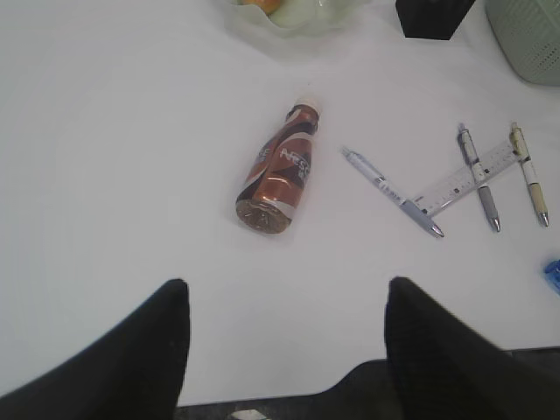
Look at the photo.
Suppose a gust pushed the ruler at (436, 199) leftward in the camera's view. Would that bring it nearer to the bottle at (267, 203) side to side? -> Yes
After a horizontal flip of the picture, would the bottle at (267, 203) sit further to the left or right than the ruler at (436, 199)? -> Right
